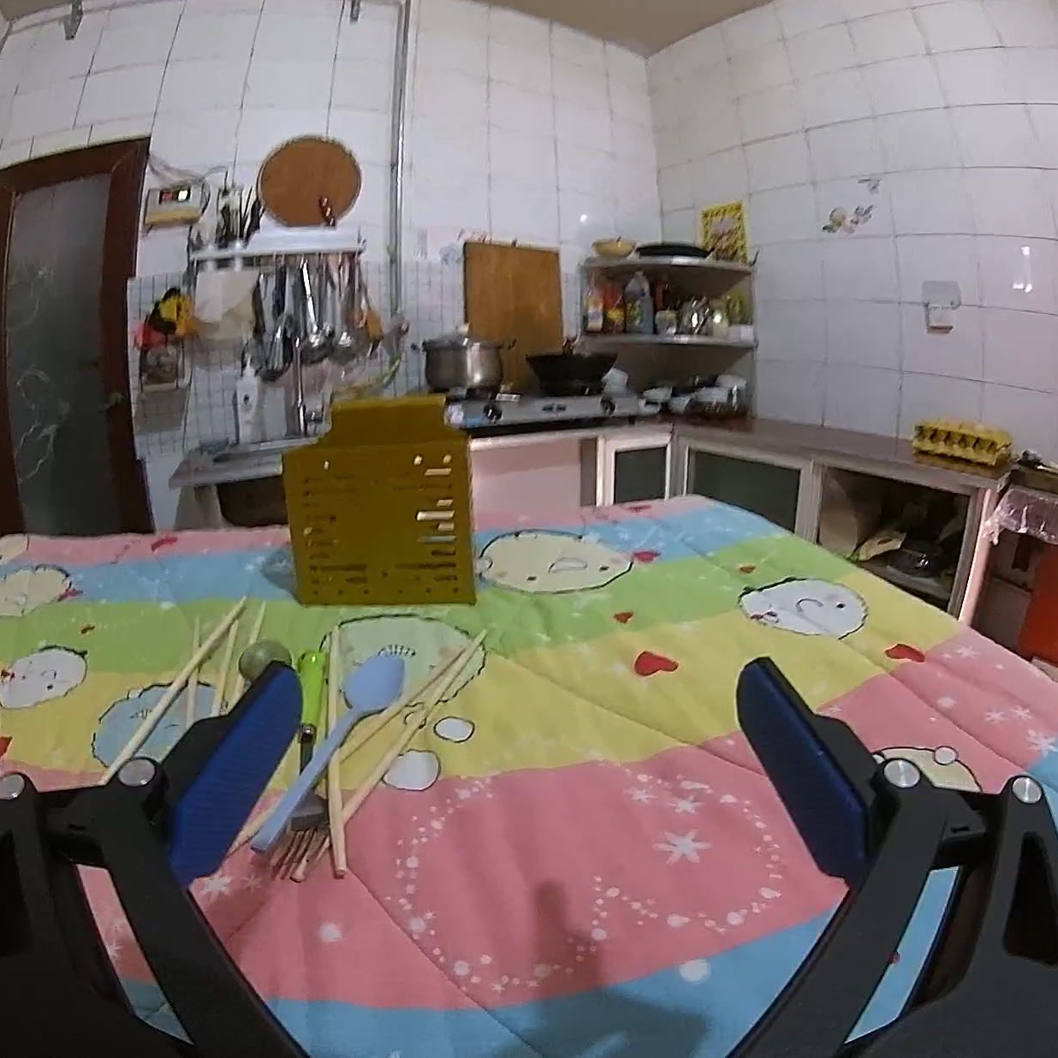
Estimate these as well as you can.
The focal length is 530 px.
In real life, the steel pot near (460, 360) is about 23 cm long.
In camera coordinates, the spoon near (378, 680) has a depth of 30 cm.
In reality, the steel pot near (460, 360) is 16 cm wide.
Measured from the camera, the chopstick near (155, 716) is 24 cm away.
In camera coordinates, the steel pot near (460, 360) has a depth of 150 cm.
